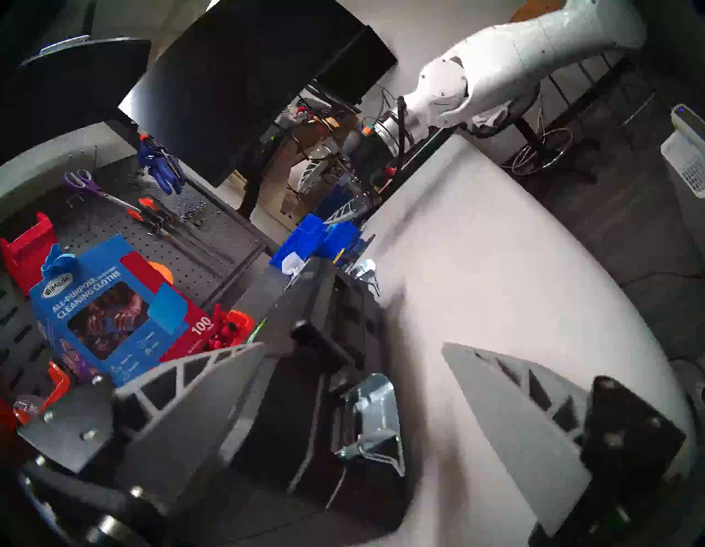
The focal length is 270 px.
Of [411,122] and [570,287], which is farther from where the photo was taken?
[411,122]

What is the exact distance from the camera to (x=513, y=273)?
0.655 feet

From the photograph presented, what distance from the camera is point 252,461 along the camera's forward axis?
10.7 cm

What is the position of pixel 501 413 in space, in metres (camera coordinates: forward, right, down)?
(0.071, 0.043, 0.040)

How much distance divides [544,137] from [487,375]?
2437 mm

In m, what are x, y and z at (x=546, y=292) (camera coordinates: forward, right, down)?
(0.163, 0.127, 0.012)

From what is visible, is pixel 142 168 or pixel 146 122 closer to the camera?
pixel 146 122

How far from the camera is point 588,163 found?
1.344 meters

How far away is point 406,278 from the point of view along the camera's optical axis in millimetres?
350

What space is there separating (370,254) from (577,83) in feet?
8.312

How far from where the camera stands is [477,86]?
1.170ft

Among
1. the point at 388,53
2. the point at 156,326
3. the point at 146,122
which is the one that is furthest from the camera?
the point at 388,53

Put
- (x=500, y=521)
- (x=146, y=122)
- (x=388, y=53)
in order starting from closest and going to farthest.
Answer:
(x=500, y=521), (x=146, y=122), (x=388, y=53)

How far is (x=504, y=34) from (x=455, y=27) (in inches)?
85.43

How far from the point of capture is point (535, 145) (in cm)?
154.7

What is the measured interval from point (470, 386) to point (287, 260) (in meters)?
0.740

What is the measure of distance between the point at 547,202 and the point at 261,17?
1.682m

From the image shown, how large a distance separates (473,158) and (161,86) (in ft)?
2.508

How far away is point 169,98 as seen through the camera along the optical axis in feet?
1.900

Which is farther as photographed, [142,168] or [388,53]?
[388,53]

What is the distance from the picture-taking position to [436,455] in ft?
0.489

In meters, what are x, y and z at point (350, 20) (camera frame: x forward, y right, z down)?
(0.632, -0.002, -0.707)

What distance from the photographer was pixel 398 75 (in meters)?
1.962
